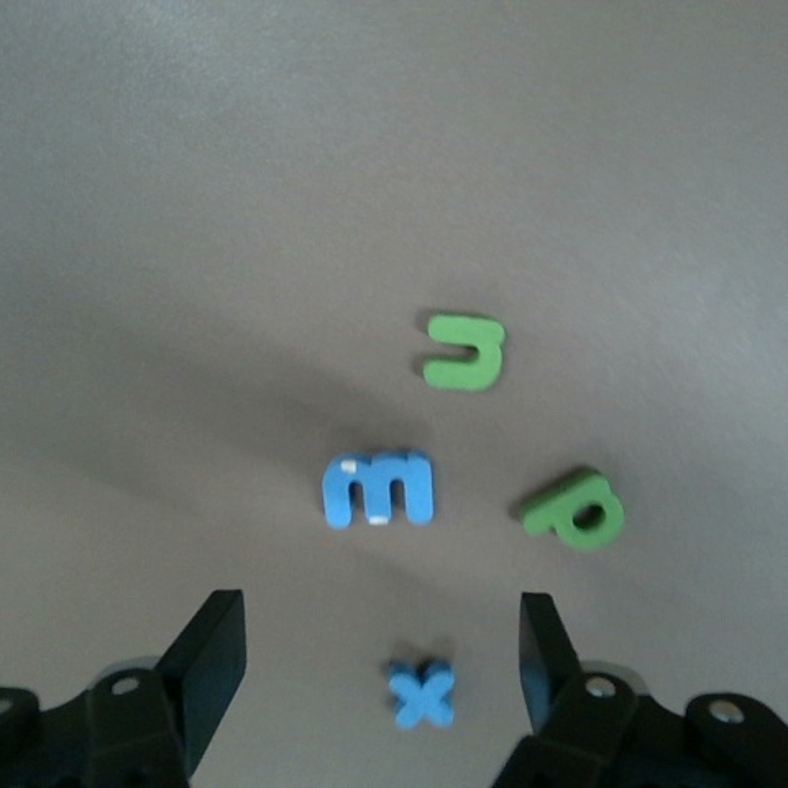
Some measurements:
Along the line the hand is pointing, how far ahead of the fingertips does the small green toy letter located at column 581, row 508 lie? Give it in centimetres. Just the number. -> 6.2
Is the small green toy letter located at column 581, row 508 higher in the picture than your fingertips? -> yes
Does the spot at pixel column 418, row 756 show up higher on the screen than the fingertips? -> no
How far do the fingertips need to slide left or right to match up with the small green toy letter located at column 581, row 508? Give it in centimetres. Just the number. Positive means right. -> +6.7
